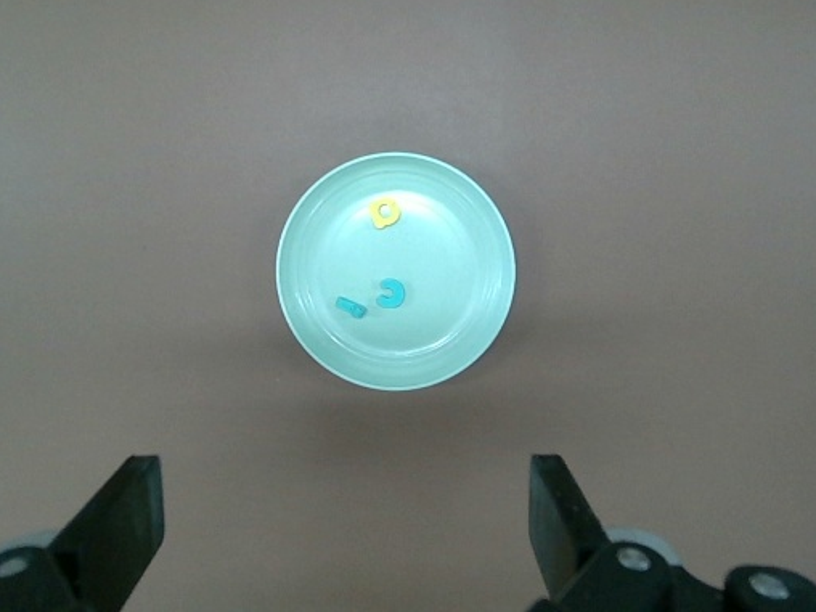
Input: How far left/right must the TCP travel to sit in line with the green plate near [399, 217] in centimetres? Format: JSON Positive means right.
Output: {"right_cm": 2}
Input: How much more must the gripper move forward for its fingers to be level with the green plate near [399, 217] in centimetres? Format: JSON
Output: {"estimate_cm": 37}
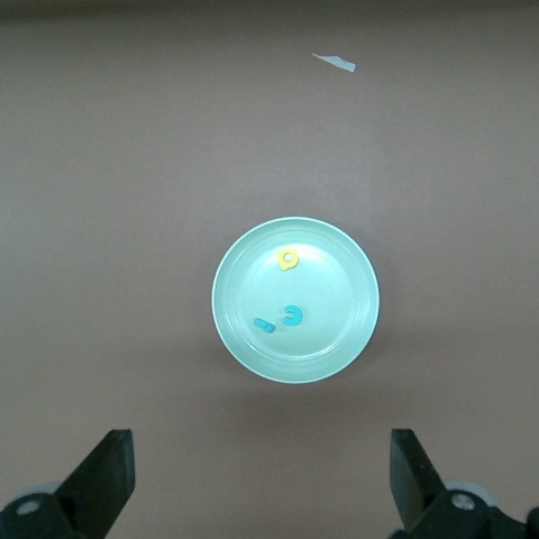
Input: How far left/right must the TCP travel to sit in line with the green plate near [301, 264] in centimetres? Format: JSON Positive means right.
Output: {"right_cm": 2}
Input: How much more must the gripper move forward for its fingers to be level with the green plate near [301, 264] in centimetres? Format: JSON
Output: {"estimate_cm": 37}
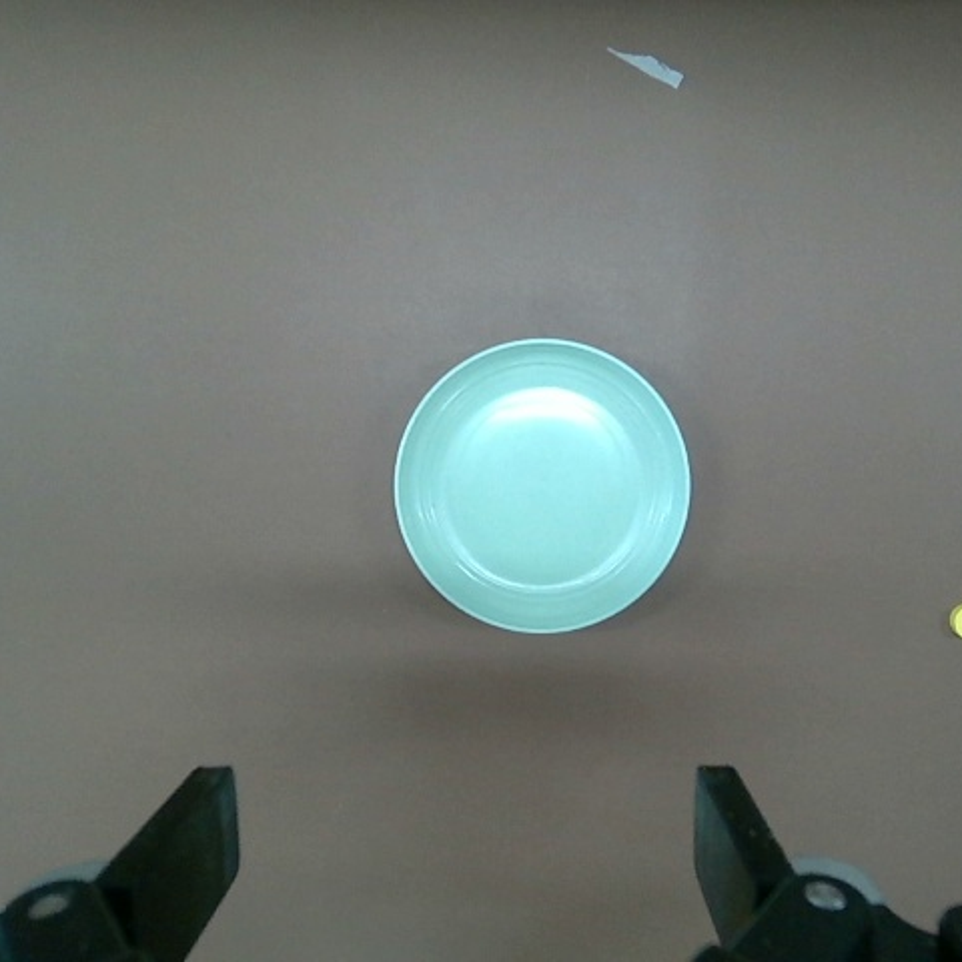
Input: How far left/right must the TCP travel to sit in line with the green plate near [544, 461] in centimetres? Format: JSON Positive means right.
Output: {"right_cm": 3}
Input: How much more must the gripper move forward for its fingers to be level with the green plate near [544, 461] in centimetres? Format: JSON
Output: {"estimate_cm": 38}
